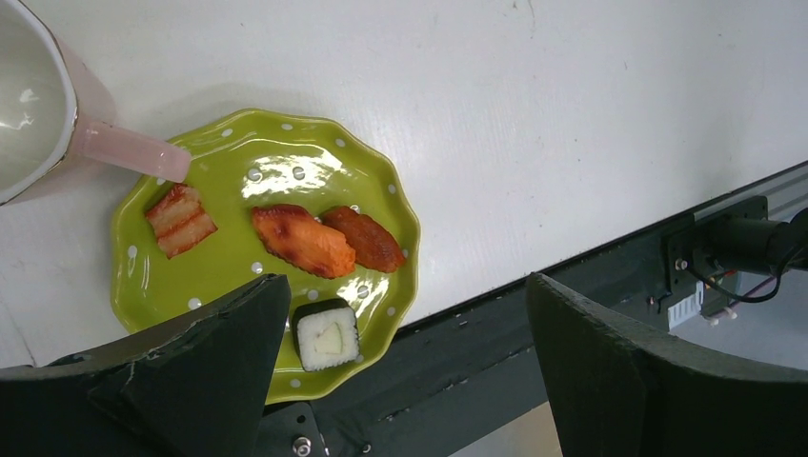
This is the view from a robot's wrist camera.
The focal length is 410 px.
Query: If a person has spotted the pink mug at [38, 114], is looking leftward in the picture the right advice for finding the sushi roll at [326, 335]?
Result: No.
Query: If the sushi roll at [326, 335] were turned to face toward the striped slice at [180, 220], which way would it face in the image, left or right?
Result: Left.
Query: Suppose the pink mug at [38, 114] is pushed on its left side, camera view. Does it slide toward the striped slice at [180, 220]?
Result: Yes.
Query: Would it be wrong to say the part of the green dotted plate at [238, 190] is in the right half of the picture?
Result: Yes.
